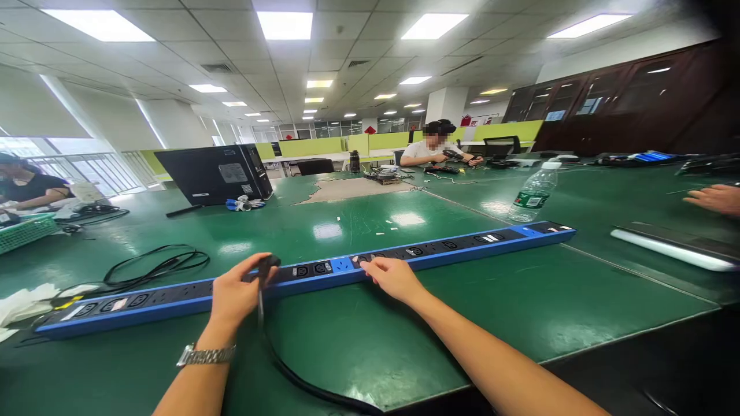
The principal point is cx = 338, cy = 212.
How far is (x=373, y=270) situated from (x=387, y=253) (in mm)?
101

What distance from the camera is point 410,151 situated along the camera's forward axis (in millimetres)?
1770

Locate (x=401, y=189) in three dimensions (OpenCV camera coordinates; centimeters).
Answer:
(35.3, -17.1, 101.9)

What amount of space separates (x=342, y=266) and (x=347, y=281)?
0.039 metres

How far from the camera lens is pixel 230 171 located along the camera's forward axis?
0.920 metres

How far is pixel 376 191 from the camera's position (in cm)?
100.6

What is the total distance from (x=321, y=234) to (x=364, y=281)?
10.21 inches

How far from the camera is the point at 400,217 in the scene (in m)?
0.652

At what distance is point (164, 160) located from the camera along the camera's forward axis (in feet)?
2.792

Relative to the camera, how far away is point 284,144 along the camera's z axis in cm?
432.8

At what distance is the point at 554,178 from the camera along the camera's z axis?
49.1 cm

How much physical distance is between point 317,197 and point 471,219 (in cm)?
69.7

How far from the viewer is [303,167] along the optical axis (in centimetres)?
213.0

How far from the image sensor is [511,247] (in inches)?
16.39

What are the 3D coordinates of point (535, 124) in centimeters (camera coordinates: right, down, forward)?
(361.9, -213.9, 333.8)

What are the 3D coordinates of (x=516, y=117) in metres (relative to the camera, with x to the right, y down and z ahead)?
(4.346, -3.075, 4.447)

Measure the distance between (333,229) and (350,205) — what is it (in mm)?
254
